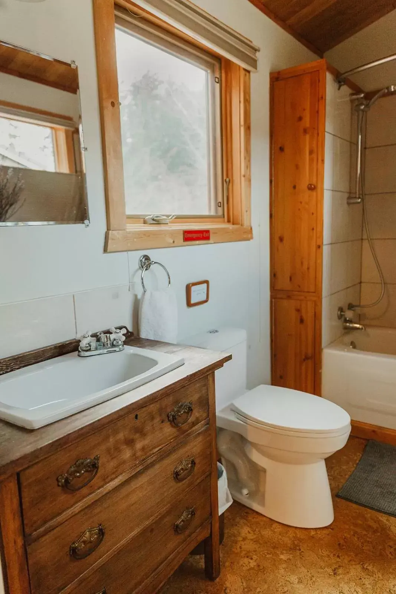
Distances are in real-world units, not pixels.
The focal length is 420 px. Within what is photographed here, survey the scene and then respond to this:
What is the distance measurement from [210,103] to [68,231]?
119cm

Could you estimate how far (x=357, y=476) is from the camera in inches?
81.0

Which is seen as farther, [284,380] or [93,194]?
[284,380]

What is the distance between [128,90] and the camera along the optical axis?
1.75 meters

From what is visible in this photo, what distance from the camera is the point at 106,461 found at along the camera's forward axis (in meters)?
1.01

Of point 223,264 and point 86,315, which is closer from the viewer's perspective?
point 86,315

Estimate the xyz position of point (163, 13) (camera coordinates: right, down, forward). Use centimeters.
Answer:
(-13, -110, 164)

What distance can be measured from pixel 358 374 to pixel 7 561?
1.99m

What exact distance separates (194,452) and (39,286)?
28.2 inches

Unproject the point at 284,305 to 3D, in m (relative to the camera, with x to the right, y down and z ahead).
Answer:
(0.51, 0.05, 2.49)

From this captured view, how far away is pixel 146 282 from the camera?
1.70m

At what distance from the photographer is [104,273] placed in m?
1.54

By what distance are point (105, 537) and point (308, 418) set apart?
91 cm

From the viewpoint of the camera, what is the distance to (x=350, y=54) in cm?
278

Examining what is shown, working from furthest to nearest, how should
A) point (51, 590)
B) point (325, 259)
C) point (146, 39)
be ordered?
point (325, 259)
point (146, 39)
point (51, 590)

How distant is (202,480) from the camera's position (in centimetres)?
137

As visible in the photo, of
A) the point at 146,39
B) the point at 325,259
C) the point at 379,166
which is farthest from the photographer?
the point at 379,166

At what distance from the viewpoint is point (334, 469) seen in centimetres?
212

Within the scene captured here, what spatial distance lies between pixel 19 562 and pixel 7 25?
4.52ft

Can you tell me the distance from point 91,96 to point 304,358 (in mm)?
1764

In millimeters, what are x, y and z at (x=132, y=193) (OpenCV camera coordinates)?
(-280, -445, 1809)

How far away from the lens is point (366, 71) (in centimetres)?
275

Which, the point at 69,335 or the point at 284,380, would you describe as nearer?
the point at 69,335
